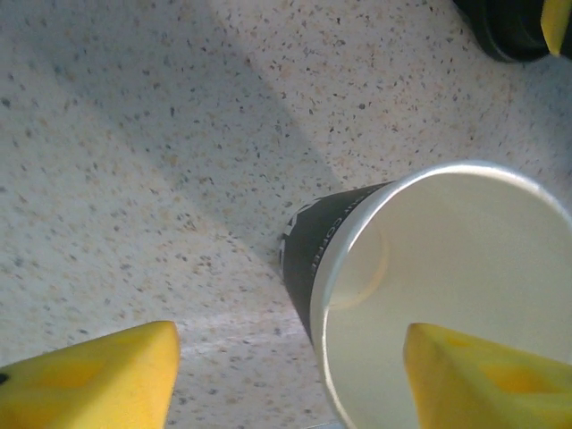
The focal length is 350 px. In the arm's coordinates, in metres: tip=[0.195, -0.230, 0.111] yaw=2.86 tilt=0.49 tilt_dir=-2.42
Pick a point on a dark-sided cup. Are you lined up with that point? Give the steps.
Dark-sided cup: pixel (308, 255)
Where the gripper would land: (241, 265)
Error right in the image ≈ 0.012 m
Error up in the image ≈ 0.019 m
Image right, in the arm's axes = (cos(yaw), sin(yaw)) = (cos(2.86), sin(2.86)) = (-0.961, 0.278)
Image up, in the arm's axes = (-sin(yaw), cos(yaw)) = (-0.278, -0.961)
Move = error right * image right + error up * image up = 0.012 * (-0.961, 0.278) + 0.019 * (-0.278, -0.961) = (-0.017, -0.015) m
Target = tip + move = (0.195, -0.230) + (-0.017, -0.015) = (0.178, -0.245) m
Length of the move = sqrt((-0.017)^2 + (-0.015)^2) = 0.023 m
Lined up (within 0.02 m)? 0.023 >= 0.02, so no
